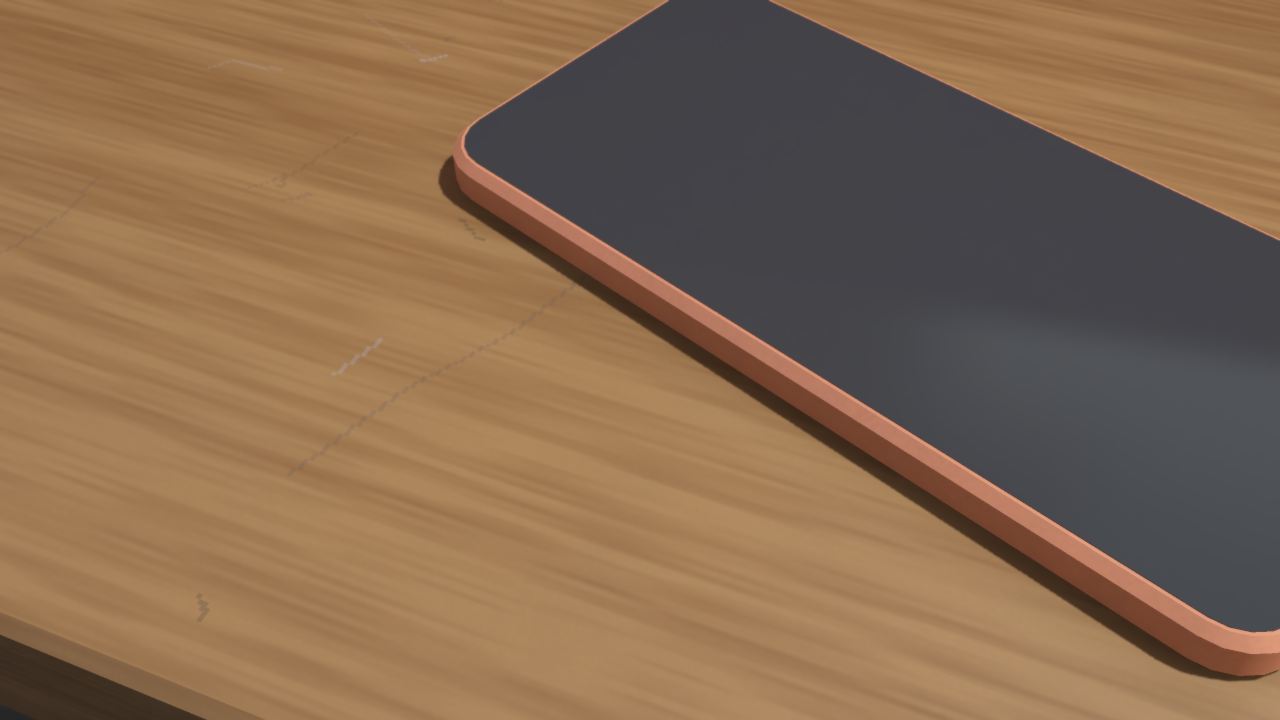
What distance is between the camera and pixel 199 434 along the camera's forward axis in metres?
0.20

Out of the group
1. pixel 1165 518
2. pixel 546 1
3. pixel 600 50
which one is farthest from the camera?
pixel 546 1

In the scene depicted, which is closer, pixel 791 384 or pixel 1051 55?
pixel 791 384

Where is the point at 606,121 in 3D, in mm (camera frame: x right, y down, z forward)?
(-6, -40, 233)

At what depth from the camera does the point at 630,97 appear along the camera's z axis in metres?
0.24

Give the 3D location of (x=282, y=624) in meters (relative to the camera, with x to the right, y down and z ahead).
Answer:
(-0.045, 0.034, 0.177)

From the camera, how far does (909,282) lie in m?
0.20

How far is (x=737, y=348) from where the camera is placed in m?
0.20

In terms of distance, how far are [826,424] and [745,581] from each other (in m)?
0.03

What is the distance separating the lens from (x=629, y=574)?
18.1cm

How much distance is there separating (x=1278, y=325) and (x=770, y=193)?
0.08 m

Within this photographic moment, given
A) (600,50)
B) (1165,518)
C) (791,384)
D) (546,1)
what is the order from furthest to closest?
(546,1)
(600,50)
(791,384)
(1165,518)

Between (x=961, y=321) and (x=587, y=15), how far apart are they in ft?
0.35

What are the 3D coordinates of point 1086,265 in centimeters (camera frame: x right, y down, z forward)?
(6.6, -1.4, 20.7)

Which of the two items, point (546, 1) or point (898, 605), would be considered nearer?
point (898, 605)

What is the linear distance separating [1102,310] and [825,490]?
0.162 feet

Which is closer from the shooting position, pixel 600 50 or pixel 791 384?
pixel 791 384

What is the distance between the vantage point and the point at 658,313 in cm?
21.0

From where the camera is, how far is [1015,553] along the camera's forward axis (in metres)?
0.18

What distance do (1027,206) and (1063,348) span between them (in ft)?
0.10

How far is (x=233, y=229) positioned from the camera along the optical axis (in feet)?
0.75

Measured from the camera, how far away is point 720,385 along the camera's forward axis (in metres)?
0.20

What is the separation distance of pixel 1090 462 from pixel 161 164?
6.32 inches
